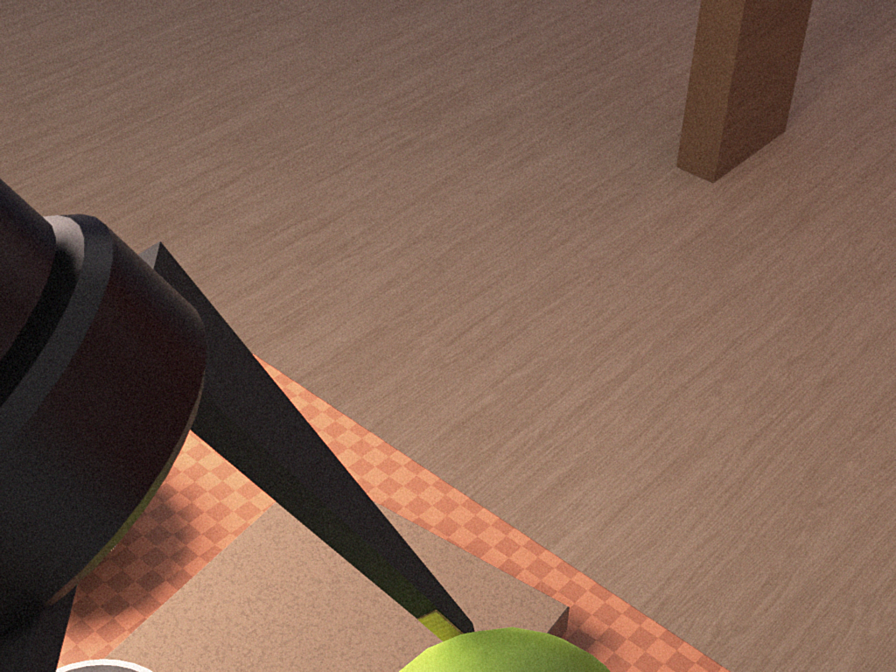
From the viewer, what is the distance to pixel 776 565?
6.400ft

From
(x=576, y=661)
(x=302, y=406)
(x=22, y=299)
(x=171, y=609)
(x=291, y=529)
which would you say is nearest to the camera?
(x=22, y=299)

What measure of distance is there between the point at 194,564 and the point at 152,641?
3.05 inches

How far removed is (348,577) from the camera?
732mm

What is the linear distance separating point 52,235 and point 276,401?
0.299 ft

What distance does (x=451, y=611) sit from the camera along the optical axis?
302 mm

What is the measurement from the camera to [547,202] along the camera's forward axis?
8.901 ft

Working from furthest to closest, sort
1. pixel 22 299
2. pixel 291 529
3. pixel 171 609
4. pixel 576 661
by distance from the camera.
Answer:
pixel 291 529, pixel 171 609, pixel 576 661, pixel 22 299

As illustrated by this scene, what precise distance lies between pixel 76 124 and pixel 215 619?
2.432 metres

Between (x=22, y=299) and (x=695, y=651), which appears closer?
(x=22, y=299)

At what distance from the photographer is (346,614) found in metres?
0.711

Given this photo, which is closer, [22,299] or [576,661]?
[22,299]

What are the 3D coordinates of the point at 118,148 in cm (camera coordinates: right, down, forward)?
(-74.1, -42.2, 286.0)

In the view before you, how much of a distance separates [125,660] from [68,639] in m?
0.056

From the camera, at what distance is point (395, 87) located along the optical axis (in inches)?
121.78

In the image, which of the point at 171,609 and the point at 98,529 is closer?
the point at 98,529

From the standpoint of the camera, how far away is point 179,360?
0.191 meters

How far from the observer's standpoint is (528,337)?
7.761 feet

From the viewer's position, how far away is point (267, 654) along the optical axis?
690 millimetres

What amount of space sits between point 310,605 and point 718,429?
1.563 metres

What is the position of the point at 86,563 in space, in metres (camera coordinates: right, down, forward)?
(-0.051, 0.032, 0.179)

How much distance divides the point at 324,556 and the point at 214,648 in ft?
0.280

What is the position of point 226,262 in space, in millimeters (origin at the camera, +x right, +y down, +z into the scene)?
(-442, -147, 2534)
